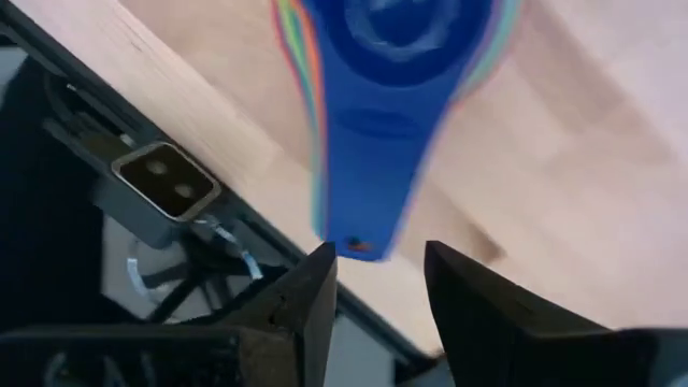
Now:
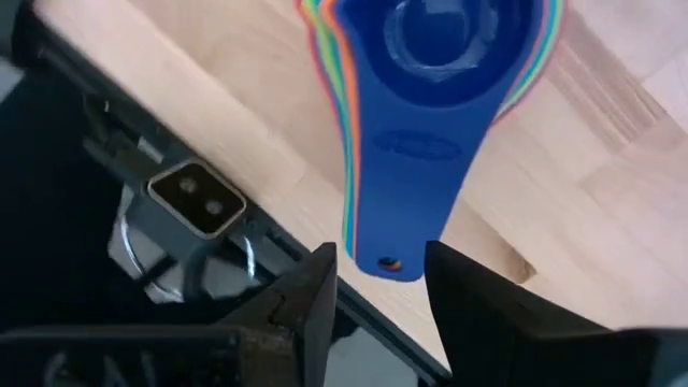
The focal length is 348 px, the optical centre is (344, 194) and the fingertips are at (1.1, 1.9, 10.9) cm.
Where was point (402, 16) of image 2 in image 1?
out of view
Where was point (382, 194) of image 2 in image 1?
[347, 172]
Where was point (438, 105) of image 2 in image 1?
[399, 85]
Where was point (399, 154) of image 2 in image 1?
[362, 132]
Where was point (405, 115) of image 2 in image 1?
[368, 94]
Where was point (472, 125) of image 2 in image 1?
[431, 104]
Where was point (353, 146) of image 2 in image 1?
[318, 124]
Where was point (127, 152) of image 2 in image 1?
[93, 133]
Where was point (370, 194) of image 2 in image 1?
[336, 172]
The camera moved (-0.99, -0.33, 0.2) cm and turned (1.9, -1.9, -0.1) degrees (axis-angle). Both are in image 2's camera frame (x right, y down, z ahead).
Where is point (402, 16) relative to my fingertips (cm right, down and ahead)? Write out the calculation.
Match in image 1: out of view, so can't triangulate
Depth ≈ 10.7 cm
Right of the camera = (x − centre x) × depth / focal length = (402 − 344) × 10.7 / 348 = 1.8 cm
Down from the camera = (y − centre y) × depth / focal length = (16 − 194) × 10.7 / 348 = -5.5 cm
Offset = (right, down, depth) − fingertips = (1.8, -5.5, 10.7) − (1.1, 1.9, 10.9) = (0.7, -7.4, -0.2) cm
Between the fingers? no
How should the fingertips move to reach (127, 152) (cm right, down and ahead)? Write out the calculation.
Match in image 1: (93, 133)
Lens distortion: small
Without the rotation = (93, 133) rotated by (-1.9, 1.9, 0.1) degrees = (111, 146)
Parallax in x = 111 − 127 = -16 px
Pixels from centre = 111 − 344 = -233 px
Depth = (focal length × move right − pixels from centre × move ahead) / parallax = (348 × (-0.99) − (-233) × 0.2) / (-16) = (-344.52 − (-46.6)) / (-16) = -297.92 / (-16) = 18.6 cm
Right of the camera = (x − centre x) × depth / focal length = (127 − 344) × 18.6 / 348 = -11.6 cm
Down from the camera = (y − centre y) × depth / focal length = (152 − 194) × 18.6 / 348 = -2.2 cm
Offset = (right, down, depth) − fingertips = (-11.6, -2.2, 18.6) − (1.1, 1.9, 10.9) = (-12.7, -4.1, 7.7) cm
Between the fingers? no
